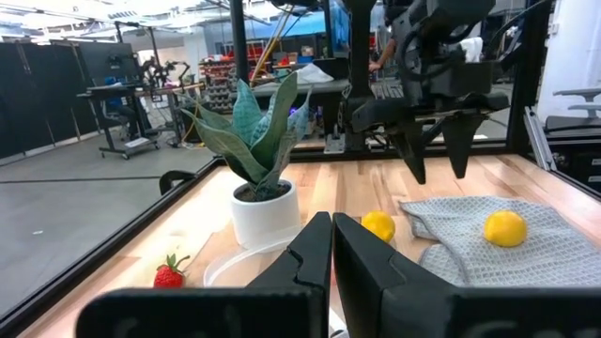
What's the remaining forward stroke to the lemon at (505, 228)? 21.1 centimeters
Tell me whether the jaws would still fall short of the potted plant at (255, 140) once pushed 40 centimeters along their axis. nope
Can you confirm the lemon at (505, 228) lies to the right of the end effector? yep
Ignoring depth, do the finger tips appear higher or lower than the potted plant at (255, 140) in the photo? lower
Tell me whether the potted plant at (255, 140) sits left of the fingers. yep
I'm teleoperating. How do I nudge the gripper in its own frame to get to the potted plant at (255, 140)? left 7.3 centimeters / down 4.1 centimeters / forward 29.2 centimeters
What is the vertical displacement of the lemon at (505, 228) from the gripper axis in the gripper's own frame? down 12.5 centimeters
